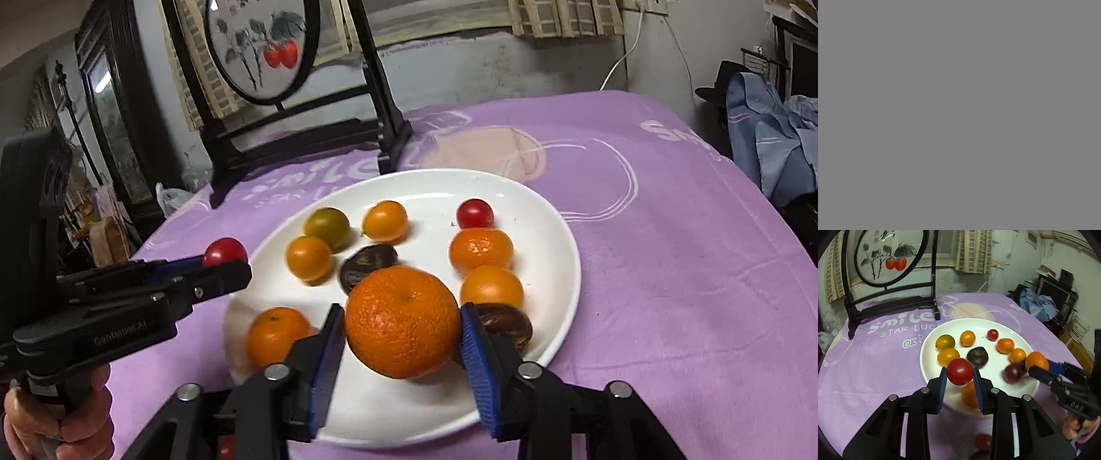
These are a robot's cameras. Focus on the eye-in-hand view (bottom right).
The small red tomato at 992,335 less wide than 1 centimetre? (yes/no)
no
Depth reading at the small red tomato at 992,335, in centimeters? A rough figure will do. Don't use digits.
twenty-seven centimetres
